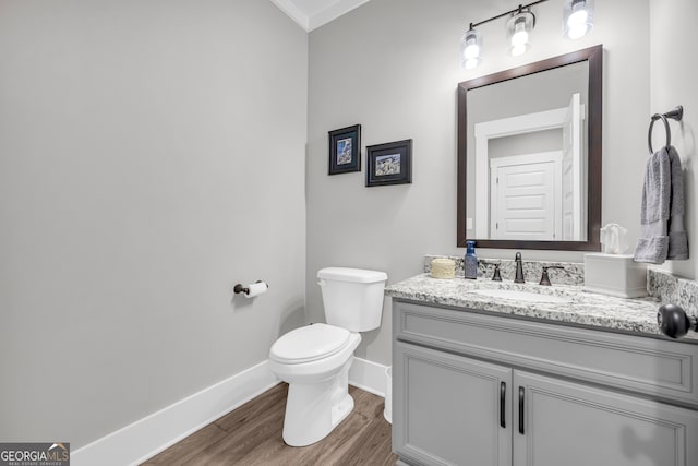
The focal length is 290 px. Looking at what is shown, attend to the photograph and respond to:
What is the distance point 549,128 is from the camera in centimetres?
142

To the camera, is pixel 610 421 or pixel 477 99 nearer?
pixel 610 421

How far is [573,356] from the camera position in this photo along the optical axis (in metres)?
0.91

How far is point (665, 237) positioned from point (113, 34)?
7.43ft

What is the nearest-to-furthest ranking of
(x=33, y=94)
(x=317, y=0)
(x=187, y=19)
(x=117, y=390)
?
(x=33, y=94)
(x=117, y=390)
(x=187, y=19)
(x=317, y=0)

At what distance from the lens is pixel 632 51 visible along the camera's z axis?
1.24m

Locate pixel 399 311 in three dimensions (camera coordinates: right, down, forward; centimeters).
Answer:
(22, 33, 123)

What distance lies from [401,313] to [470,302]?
297 millimetres

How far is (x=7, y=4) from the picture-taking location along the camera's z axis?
3.32 feet

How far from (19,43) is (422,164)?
1809mm

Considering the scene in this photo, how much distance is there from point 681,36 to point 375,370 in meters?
2.06

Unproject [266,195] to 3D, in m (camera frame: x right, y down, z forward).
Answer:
(-0.56, -0.25, 1.97)

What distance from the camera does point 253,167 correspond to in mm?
1879

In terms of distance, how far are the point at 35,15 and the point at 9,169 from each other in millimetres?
583

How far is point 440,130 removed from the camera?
1.71 meters

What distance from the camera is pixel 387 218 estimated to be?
1.89 meters

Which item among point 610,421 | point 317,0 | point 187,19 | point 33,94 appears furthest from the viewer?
point 317,0

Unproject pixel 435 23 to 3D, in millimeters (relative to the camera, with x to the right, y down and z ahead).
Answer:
(513, -1240, 1715)

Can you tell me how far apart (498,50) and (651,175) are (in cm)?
97

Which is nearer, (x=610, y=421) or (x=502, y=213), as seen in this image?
(x=610, y=421)

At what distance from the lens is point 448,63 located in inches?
66.1

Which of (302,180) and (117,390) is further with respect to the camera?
(302,180)

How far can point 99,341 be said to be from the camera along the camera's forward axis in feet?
4.09
